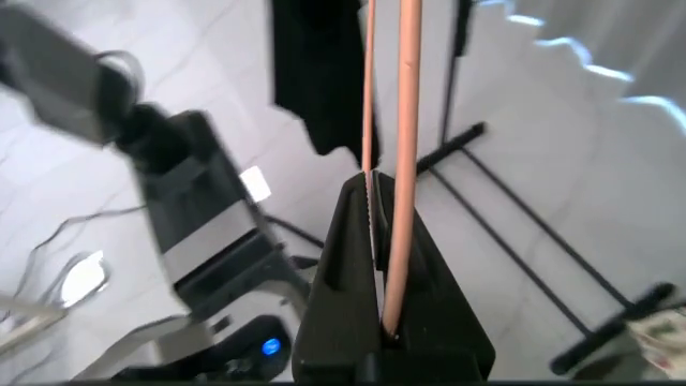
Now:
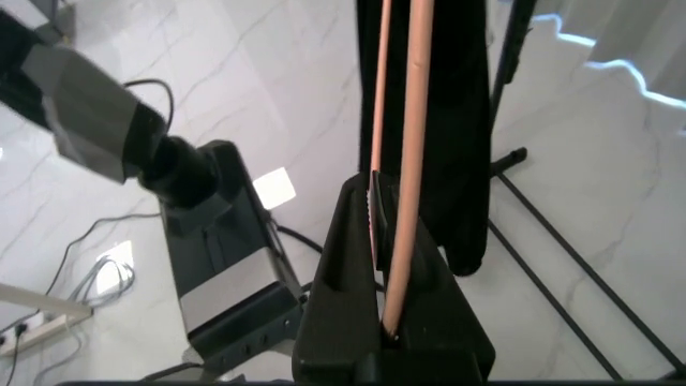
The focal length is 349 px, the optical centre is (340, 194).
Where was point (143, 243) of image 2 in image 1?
[116, 240]
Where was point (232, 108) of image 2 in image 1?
[199, 101]
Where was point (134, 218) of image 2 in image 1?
[105, 215]
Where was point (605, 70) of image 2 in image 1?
[551, 47]
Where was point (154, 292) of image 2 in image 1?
[131, 286]
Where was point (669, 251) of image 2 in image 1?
[614, 205]
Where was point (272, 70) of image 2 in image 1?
[238, 62]
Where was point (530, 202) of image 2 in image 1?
[491, 171]
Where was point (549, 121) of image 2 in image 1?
[504, 96]
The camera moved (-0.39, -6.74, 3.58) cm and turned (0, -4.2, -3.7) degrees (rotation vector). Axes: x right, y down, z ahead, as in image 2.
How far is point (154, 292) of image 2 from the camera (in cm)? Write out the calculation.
Match in image 1: (131, 286)
Lens distortion: small
With the camera's turn undone = (131, 286) rotated by (0, 4.2, 3.7) degrees = (159, 270)
Parallax in y = 270 - 292 = -22 px
Pixels from centre = 270 - 194 = 76 px
Depth = (focal length × move down - pixels from centre × move ahead) / parallax = (349 × (-6.74) - 76 × 3.58) / (-22) = (-2352.26 - 272.08) / (-22) = -2624.34 / (-22) = 119.3 cm
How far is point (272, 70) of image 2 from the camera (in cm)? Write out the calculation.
Match in image 1: (238, 62)
Lens distortion: small
With the camera's turn undone = (238, 62) rotated by (0, 4.2, 3.7) degrees = (274, 59)
Parallax in y = 59 - 70 = -11 px
Pixels from centre = 59 - 194 = -135 px
Depth = (focal length × move down - pixels from centre × move ahead) / parallax = (349 × (-6.74) - (-135) × 3.58) / (-11) = (-2352.26 - (-483.3)) / (-11) = -1868.96 / (-11) = 169.9 cm
